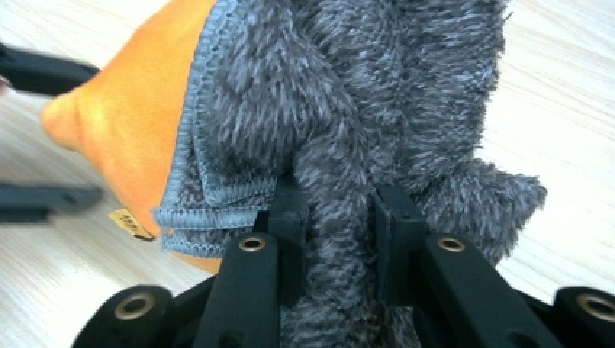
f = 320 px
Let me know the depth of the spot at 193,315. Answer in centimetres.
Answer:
6.3 centimetres.
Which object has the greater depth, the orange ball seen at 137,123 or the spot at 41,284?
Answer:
The spot at 41,284.
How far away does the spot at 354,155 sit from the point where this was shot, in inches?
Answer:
3.5 inches.
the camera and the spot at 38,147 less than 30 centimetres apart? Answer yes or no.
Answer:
Yes.
